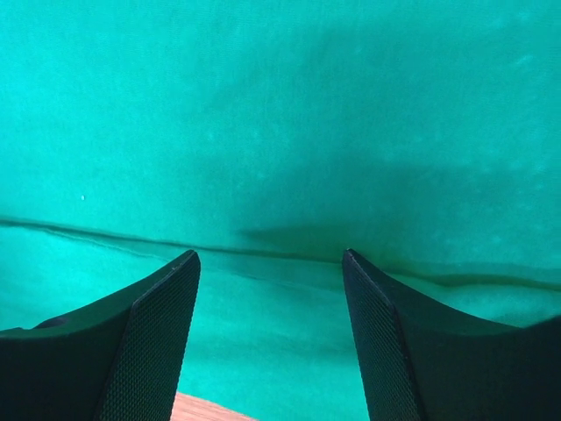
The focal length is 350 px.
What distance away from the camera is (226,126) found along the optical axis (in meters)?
0.149

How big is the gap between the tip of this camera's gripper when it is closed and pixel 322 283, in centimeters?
3.1

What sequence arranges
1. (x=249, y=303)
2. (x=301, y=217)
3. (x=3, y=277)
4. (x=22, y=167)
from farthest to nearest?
(x=3, y=277)
(x=22, y=167)
(x=249, y=303)
(x=301, y=217)

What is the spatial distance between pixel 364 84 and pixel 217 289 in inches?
4.98

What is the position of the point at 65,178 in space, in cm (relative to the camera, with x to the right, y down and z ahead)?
(-12.5, -2.0, 19.6)

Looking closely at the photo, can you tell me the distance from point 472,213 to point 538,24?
0.201 feet

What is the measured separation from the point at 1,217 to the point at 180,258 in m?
0.181

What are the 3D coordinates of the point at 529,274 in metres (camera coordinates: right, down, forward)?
(0.092, 0.023, 0.127)

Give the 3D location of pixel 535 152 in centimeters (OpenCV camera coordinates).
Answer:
(8.3, -2.0, 11.2)

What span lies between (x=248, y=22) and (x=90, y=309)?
0.364 feet

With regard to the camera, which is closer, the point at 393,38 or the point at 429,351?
the point at 429,351

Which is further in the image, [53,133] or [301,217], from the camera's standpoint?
[53,133]

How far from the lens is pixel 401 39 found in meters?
0.114

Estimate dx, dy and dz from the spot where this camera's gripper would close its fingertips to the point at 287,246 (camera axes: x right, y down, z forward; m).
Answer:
(0.008, -0.004, 0.012)

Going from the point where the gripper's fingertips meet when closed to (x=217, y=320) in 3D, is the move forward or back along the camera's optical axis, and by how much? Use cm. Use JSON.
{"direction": "forward", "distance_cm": 4.8}

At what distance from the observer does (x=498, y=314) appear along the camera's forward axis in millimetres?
138

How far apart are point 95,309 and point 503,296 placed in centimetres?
14.3

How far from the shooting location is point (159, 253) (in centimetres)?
19.2

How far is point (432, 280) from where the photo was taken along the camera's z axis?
0.466 feet

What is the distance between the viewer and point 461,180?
0.403ft

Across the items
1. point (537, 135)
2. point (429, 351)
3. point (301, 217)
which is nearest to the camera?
point (429, 351)

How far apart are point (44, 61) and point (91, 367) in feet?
0.549

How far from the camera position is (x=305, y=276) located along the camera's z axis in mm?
164

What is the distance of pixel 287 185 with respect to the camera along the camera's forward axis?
5.86 inches

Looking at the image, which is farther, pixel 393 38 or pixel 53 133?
pixel 53 133

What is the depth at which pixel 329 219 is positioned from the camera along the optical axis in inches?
5.83

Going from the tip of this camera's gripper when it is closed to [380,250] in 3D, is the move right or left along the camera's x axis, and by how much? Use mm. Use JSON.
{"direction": "right", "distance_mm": 47}
